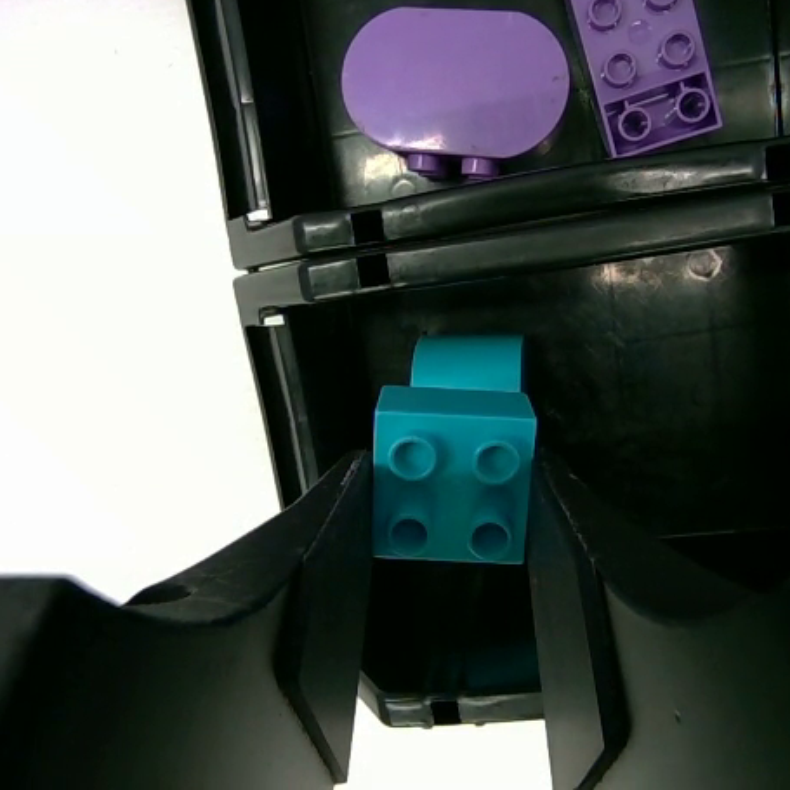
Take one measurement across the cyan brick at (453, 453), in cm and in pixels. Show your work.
Actual size ≈ 3.5 cm
Edges: (449, 562), (456, 390)
Size in pixels = √((456 − 449)² + (562 − 390)²) = 172 px
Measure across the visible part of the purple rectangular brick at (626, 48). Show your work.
Actual size ≈ 3.2 cm
Edges: (585, 59), (699, 31)
Size in pixels = √((699 − 585)² + (59 − 31)²) = 117 px
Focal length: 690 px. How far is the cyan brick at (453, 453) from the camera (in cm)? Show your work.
Distance from the camera = focal length × actual size / size in pixels = 690 × 3.5 / 172 = 14.0 cm
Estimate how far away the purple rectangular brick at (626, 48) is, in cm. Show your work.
Distance from the camera = focal length × actual size / size in pixels = 690 × 3.2 / 117 = 18.9 cm
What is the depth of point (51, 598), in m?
0.037
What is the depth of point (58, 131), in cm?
23.6
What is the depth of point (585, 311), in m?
0.223
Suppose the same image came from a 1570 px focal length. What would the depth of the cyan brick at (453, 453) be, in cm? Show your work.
Distance from the camera = focal length × actual size / size in pixels = 1570 × 3.5 / 172 = 31.9 cm
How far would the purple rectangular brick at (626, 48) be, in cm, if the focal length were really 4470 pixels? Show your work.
Distance from the camera = focal length × actual size / size in pixels = 4470 × 3.2 / 117 = 122.3 cm
